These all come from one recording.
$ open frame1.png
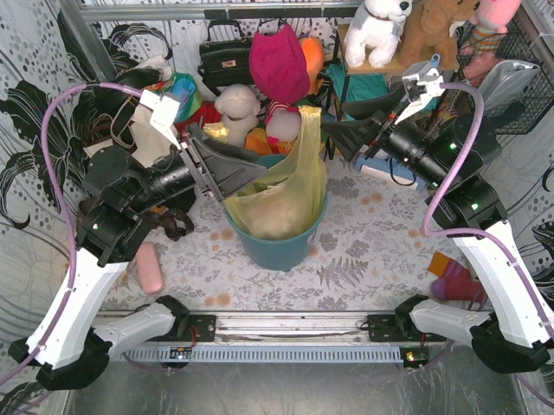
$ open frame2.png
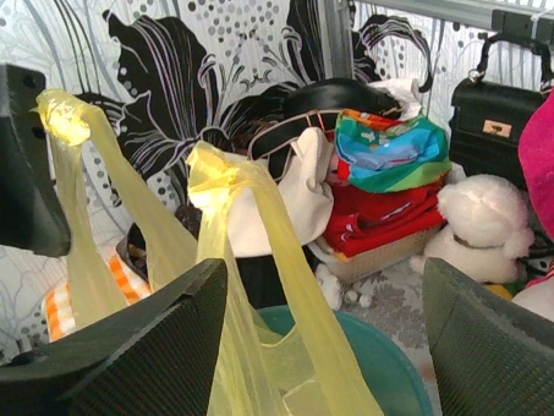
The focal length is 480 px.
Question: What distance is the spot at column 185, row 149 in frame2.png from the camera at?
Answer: 904 millimeters.

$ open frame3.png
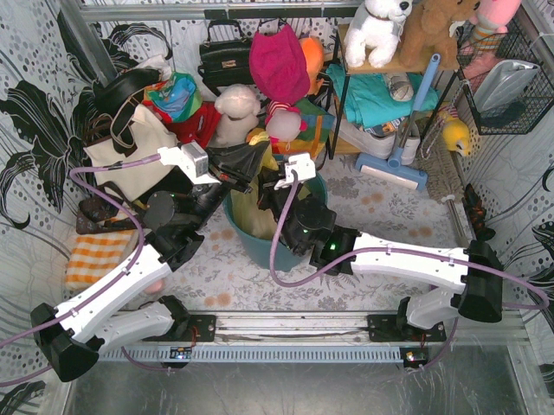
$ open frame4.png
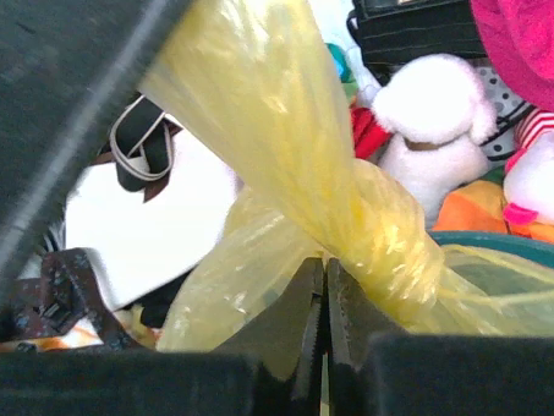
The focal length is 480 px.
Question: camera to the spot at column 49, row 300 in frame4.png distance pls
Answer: 602 millimeters.

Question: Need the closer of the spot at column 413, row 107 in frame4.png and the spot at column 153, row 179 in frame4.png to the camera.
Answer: The spot at column 413, row 107 in frame4.png.

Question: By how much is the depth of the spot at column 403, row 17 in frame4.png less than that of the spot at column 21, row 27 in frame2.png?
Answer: 130 millimeters.

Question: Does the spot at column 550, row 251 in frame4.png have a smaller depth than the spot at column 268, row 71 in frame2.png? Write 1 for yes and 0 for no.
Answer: 1

